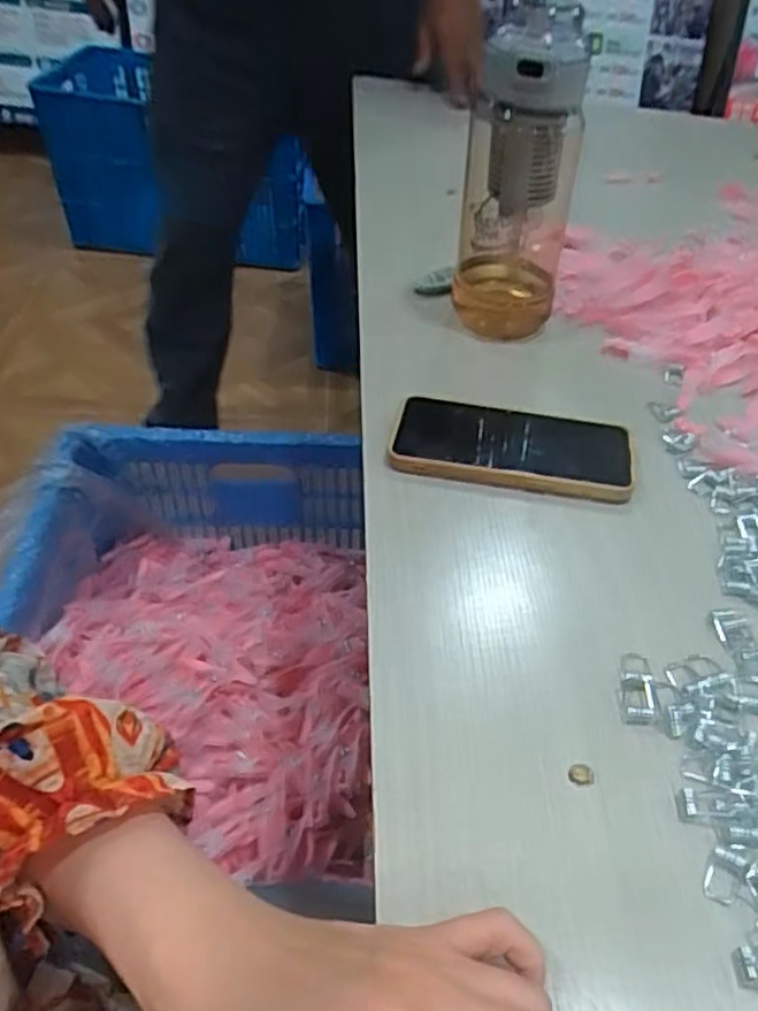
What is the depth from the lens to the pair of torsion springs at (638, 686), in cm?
38.2
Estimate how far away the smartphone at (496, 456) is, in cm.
50.1
